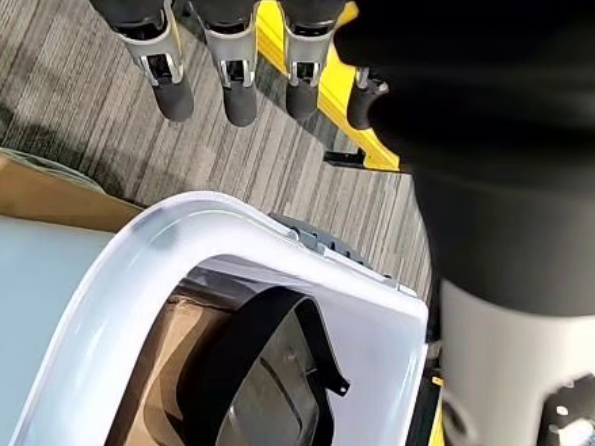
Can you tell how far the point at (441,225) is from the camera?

0.07 meters

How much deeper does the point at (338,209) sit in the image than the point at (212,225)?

0.83 meters

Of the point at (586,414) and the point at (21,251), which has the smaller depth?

The point at (586,414)

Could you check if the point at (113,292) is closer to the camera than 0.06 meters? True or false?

False

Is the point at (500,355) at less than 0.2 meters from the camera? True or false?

True

